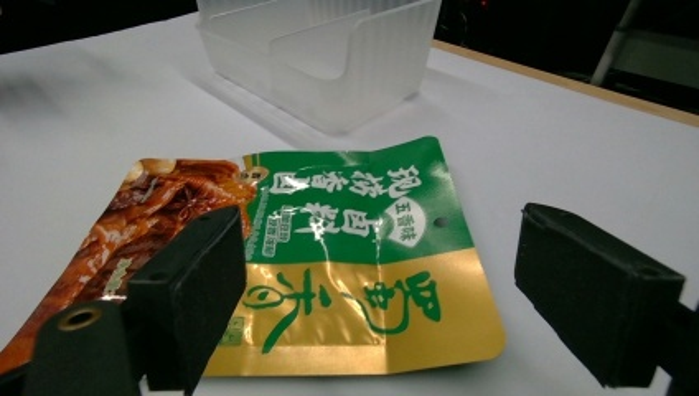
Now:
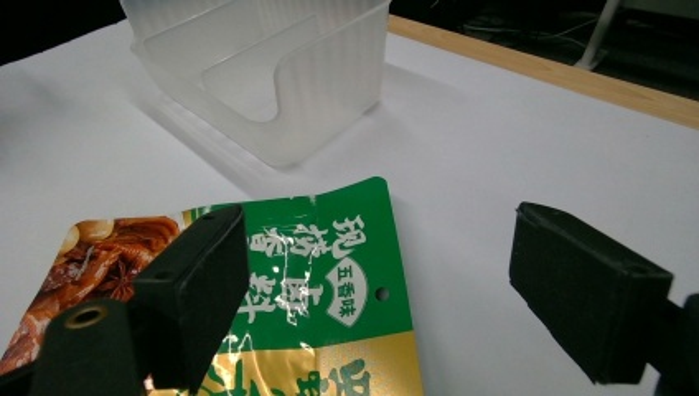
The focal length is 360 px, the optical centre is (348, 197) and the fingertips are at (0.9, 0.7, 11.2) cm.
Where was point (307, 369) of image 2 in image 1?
[373, 280]
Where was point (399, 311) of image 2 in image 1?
[459, 234]
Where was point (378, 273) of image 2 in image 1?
[435, 207]
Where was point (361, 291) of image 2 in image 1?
[421, 221]
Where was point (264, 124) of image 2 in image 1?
[329, 83]
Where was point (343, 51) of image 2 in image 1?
[400, 33]
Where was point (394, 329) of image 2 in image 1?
[455, 247]
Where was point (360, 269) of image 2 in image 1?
[417, 205]
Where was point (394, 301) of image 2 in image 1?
[453, 227]
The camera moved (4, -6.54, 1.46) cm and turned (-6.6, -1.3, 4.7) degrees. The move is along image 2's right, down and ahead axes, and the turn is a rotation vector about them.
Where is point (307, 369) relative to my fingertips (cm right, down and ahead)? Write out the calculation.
In image 1: (373, 280)
Lens distortion: small
Corrected for the turn = (373, 280) rotated by (6.6, 1.3, -4.7) degrees = (386, 235)
Parallax in y = 235 - 369 = -134 px
Pixels from centre = 235 - 197 = 38 px
Depth = (focal length × move down - pixels from centre × move ahead) / parallax = (360 × (-6.54) - 38 × 1.46) / (-134) = (-2354.4 - 55.48) / (-134) = -2409.88 / (-134) = 18.0 cm
Right of the camera = (x - centre x) × depth / focal length = (307 - 348) × 18.0 / 360 = -2.0 cm
Down from the camera = (y - centre y) × depth / focal length = (369 - 197) × 18.0 / 360 = 8.6 cm
From the fingertips = (right, down, depth) - fingertips = (-2.0, 8.6, 18.0) - (0.9, 0.7, 11.2) = (-2.9, 7.9, 6.8) cm
Would closing now pinch that exact spot? no
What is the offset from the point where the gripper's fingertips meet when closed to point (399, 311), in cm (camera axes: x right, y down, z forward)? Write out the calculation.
In image 1: (459, 234)
Lens distortion: small
Corrected for the turn = (459, 234) rotated by (6.6, 1.3, -4.7) degrees = (469, 183)
Parallax in y = 183 - 311 = -128 px
Pixels from centre = 183 - 197 = -14 px
Depth = (focal length × move down - pixels from centre × move ahead) / parallax = (360 × (-6.54) - (-14) × 1.46) / (-128) = (-2354.4 - (-20.44)) / (-128) = -2333.96 / (-128) = 18.2 cm
Right of the camera = (x - centre x) × depth / focal length = (399 - 348) × 18.2 / 360 = 2.6 cm
Down from the camera = (y - centre y) × depth / focal length = (311 - 197) × 18.2 / 360 = 5.8 cm
From the fingertips = (right, down, depth) - fingertips = (2.6, 5.8, 18.2) - (0.9, 0.7, 11.2) = (1.7, 5.1, 7.0) cm
Would closing now pinch that exact spot? no
